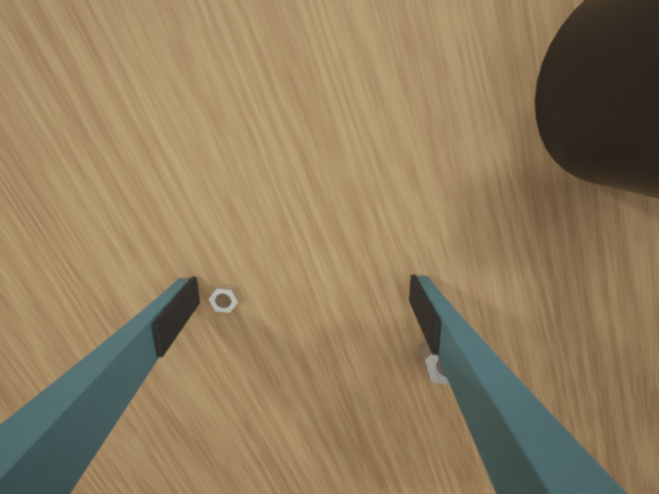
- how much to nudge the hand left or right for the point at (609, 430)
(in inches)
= right: 5.6
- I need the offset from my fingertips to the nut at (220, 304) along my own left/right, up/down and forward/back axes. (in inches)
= left: 1.3 / down: 0.2 / back: 0.0
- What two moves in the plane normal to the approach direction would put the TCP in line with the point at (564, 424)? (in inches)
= right: 4.7 / down: 2.9
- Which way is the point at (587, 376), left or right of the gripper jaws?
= right
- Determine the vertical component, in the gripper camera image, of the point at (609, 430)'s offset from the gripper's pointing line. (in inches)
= down: 3.0
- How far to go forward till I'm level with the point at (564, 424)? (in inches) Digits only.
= 0.2
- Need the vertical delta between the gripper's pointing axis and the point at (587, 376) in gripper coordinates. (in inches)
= down: 1.8
